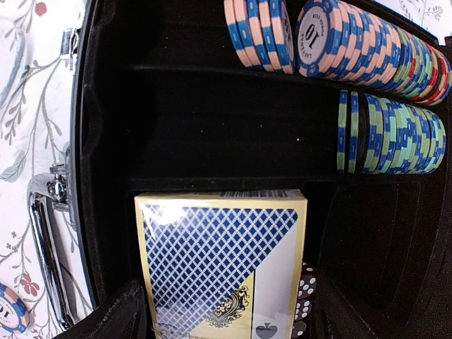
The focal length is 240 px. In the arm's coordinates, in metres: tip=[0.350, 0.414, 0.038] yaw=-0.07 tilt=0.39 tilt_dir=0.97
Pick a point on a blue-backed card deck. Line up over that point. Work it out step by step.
Blue-backed card deck: pixel (219, 275)
Where the gripper would land: (230, 291)
Offset right in the image: about -0.006 m
Offset up in the image: about 0.012 m
Image right, in the arm's axes = (cos(yaw), sin(yaw)) = (cos(-0.07), sin(-0.07)) = (0.998, -0.070)
Image up, in the arm's axes = (-sin(yaw), cos(yaw)) = (0.070, 0.998)
Move = offset right * image right + offset up * image up = -0.006 * (0.998, -0.070) + 0.012 * (0.070, 0.998) = (-0.005, 0.012) m
New position = tip + move = (0.350, 0.414) + (-0.005, 0.012) = (0.345, 0.426) m
Length of the move = sqrt((-0.005)^2 + 0.012^2) = 0.013 m
Lined up to begin with (within 0.02 m)? 0.013 < 0.02, so yes
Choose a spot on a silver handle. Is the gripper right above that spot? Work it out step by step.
Silver handle: pixel (46, 240)
Where the gripper would land: (230, 291)
Offset right in the image: about -0.090 m
Offset up in the image: about 0.018 m
Image right, in the arm's axes = (cos(yaw), sin(yaw)) = (cos(-0.07), sin(-0.07)) = (0.998, -0.070)
Image up, in the arm's axes = (-sin(yaw), cos(yaw)) = (0.070, 0.998)
Move = offset right * image right + offset up * image up = -0.090 * (0.998, -0.070) + 0.018 * (0.070, 0.998) = (-0.089, 0.024) m
New position = tip + move = (0.350, 0.414) + (-0.089, 0.024) = (0.261, 0.438) m
Length of the move = sqrt((-0.089)^2 + 0.024^2) = 0.092 m
Lined up (within 0.02 m)? 0.092 >= 0.02, so no
